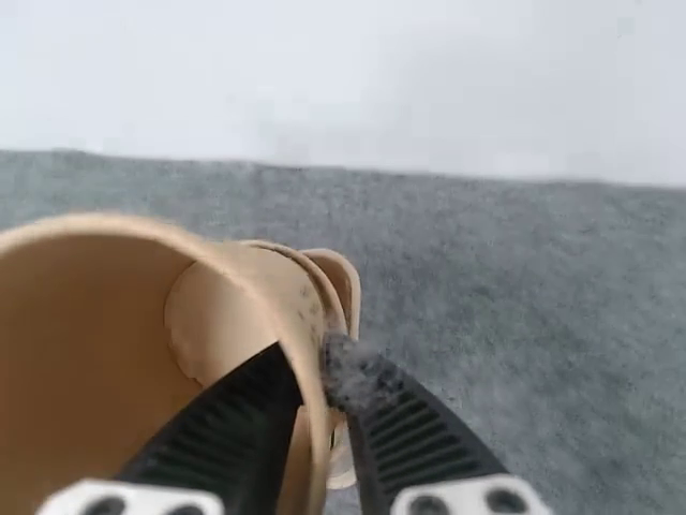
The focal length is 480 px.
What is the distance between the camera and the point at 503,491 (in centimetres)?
7.7

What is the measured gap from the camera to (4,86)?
1.181ft

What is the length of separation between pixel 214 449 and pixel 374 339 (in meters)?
0.236

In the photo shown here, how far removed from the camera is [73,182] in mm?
398

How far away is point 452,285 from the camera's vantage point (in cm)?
33.2

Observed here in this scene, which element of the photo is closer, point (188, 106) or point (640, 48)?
point (640, 48)

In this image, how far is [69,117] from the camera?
382 mm

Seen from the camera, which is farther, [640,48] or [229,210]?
[229,210]

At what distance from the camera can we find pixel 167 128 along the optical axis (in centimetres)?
37.7

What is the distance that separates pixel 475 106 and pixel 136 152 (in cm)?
27.8

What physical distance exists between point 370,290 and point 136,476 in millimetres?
259

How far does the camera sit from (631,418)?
0.287m

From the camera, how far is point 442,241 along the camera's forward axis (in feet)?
1.141

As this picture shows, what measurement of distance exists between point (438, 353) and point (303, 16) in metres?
0.219

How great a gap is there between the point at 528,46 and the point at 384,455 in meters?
0.263

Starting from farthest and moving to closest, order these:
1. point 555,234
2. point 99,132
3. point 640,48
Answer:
1. point 99,132
2. point 555,234
3. point 640,48

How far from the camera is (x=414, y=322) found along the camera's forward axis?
322 millimetres

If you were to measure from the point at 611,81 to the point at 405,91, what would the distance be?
123 mm

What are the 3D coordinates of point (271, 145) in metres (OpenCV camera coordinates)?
(-0.064, -0.088, 0.378)

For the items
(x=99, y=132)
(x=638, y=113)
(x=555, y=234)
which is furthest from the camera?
(x=99, y=132)

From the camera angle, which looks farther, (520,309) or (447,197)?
(447,197)

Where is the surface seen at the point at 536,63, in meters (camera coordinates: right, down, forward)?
(0.108, -0.114, 0.286)

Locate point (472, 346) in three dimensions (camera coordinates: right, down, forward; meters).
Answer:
(0.077, 0.057, 0.313)
